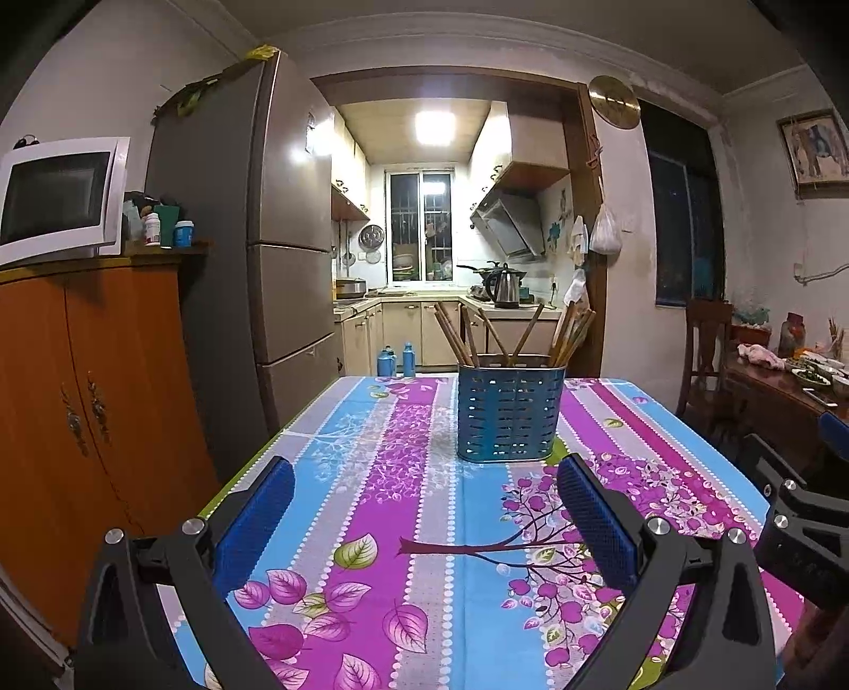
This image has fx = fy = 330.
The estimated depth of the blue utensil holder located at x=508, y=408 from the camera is 42.6 centimetres.
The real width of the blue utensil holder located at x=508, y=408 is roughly 14.4 centimetres.
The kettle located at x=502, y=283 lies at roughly 188.5 centimetres from the camera.
